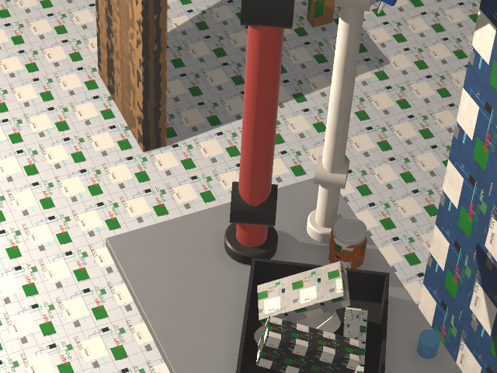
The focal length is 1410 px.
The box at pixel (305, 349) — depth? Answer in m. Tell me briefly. 2.80 m.
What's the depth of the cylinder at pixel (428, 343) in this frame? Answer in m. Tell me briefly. 2.96 m from the camera.
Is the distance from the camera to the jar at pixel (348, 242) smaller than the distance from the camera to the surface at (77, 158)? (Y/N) Y
